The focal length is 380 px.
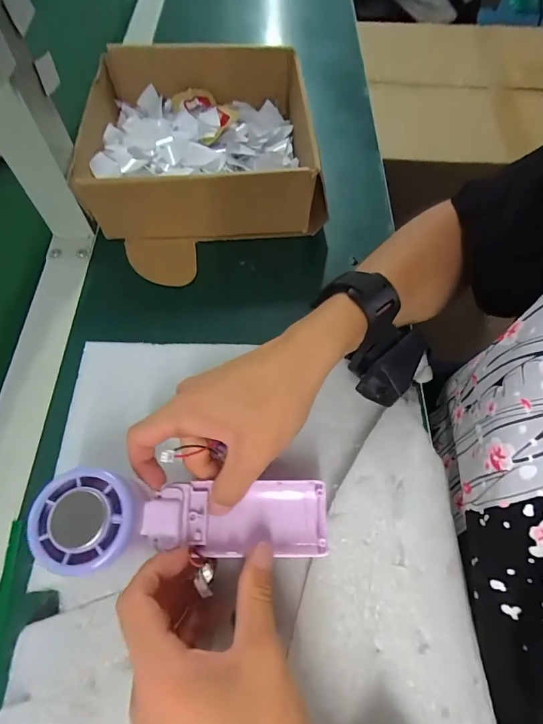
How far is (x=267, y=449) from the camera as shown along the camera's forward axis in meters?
0.220

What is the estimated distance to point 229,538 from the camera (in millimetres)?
238

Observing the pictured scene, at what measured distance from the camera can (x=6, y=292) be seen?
1.111 metres

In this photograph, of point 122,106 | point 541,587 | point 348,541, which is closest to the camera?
point 541,587

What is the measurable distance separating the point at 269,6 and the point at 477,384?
92.1 centimetres

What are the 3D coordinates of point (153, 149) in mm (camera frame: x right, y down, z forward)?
(-114, -206, 372)

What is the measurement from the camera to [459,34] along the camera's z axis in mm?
727

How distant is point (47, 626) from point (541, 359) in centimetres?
32.1

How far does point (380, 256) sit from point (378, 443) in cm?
14.1

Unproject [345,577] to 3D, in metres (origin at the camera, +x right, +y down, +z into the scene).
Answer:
(0.046, 0.135, 0.241)

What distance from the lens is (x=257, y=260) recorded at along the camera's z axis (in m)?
0.375

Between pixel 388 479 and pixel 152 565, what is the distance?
16.0cm

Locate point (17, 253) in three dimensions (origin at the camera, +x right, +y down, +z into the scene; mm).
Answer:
(-707, -301, 1070)

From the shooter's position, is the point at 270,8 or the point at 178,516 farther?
the point at 270,8

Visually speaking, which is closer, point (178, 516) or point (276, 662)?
point (276, 662)

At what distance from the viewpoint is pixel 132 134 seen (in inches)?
15.66

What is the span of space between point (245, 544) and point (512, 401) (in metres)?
0.176

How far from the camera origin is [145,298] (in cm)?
35.0

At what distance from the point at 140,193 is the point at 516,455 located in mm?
329

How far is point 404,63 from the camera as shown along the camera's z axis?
781mm

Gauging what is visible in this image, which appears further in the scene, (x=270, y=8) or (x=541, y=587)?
(x=270, y=8)

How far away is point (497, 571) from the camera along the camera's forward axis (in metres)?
0.218

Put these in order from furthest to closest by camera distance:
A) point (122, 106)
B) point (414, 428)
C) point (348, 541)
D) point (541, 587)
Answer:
point (122, 106) > point (414, 428) > point (348, 541) > point (541, 587)
